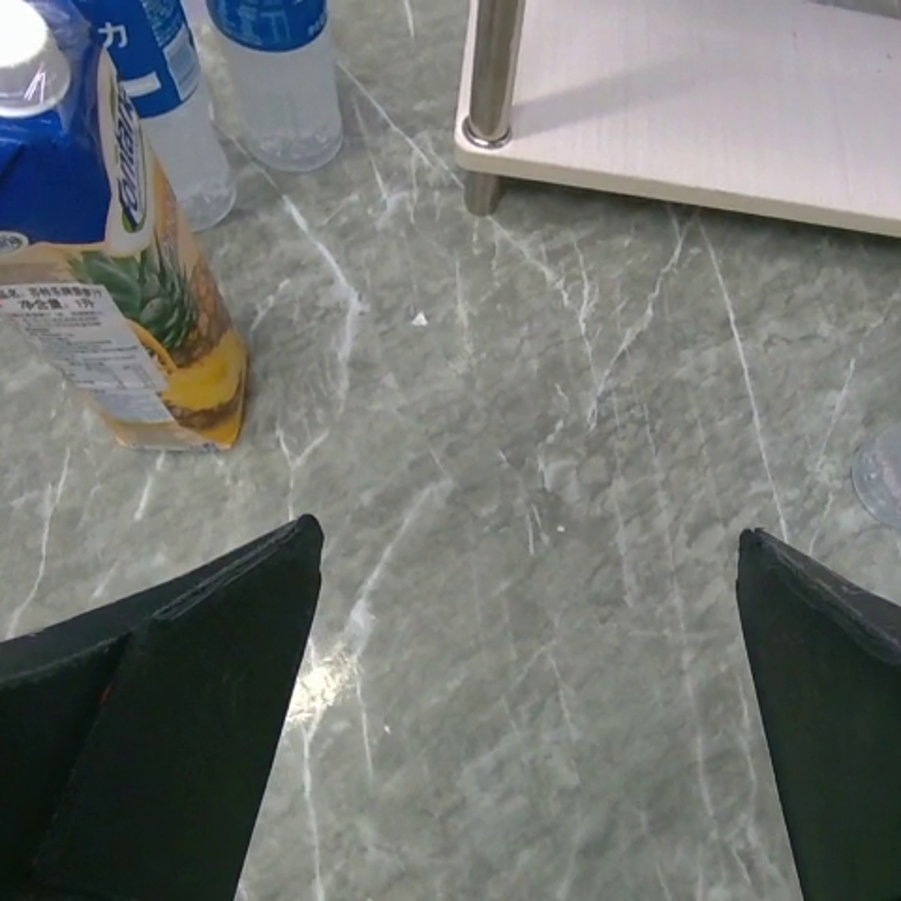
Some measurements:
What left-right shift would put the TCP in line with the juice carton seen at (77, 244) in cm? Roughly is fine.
16 to the left
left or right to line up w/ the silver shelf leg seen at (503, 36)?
left
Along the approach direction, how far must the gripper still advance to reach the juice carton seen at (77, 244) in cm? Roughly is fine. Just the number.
13
